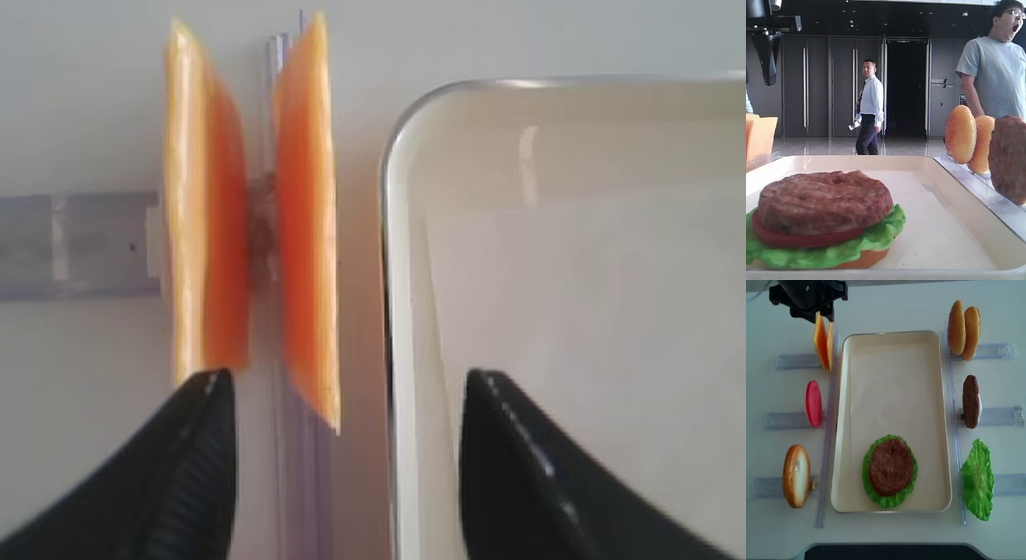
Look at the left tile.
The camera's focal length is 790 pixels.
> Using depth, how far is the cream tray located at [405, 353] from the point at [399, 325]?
About 10 millimeters.
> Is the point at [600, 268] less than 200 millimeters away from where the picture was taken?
Nope.
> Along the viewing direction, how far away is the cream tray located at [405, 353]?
About 263 millimeters.
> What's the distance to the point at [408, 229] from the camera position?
About 266 millimeters.
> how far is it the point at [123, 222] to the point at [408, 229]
About 95 millimeters.
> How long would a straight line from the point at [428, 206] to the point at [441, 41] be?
About 56 millimeters.
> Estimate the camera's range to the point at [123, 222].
About 262 millimeters.
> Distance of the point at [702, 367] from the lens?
About 272 millimeters.
